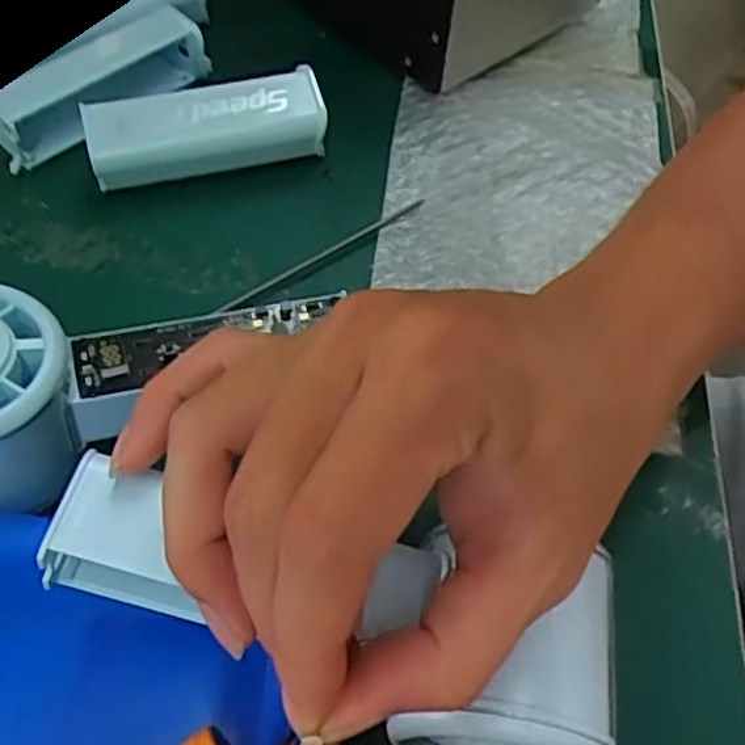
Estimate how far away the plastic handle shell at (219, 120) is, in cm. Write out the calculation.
Edge pixels: (86, 148), (326, 106)
True size ~ 10.7 cm
Size in pixels = sqrt((326 - 86)**2 + (148 - 106)**2) = 244 px
Focal length ~ 780 px
Distance from the camera = focal length * true size / size in pixels = 780 * 10.7 / 244 = 34.2 cm
